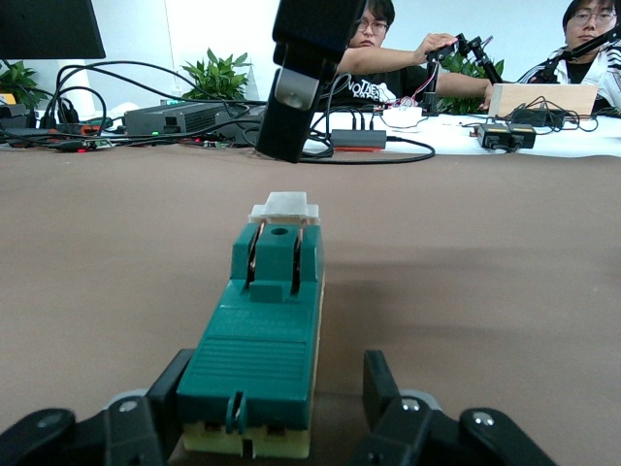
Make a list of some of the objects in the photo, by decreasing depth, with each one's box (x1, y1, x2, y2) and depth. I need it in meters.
1. black computer monitor: [0, 0, 106, 59]; 0.728 m
2. gray electronic box: [124, 102, 224, 136]; 0.690 m
3. black power adapter: [507, 123, 537, 149]; 0.684 m
4. black power adapter: [477, 123, 511, 149]; 0.683 m
5. gray electronic box: [215, 105, 266, 144]; 0.655 m

